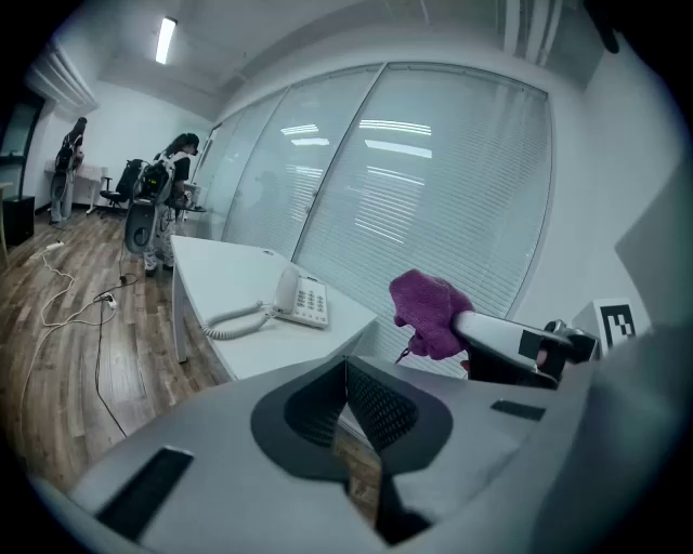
What is the depth value of the telephone (cm)? Roughly is fine. Don't use digits. Answer: forty-eight centimetres
does the cloth sit further than 30 centimetres away from the lens Answer: no
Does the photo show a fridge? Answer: no
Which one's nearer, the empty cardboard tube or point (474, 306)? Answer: not found
What distance is there between point (415, 206) and point (328, 174) (cm)? Roughly is fine. Don't use digits. Answer: fifty-five centimetres
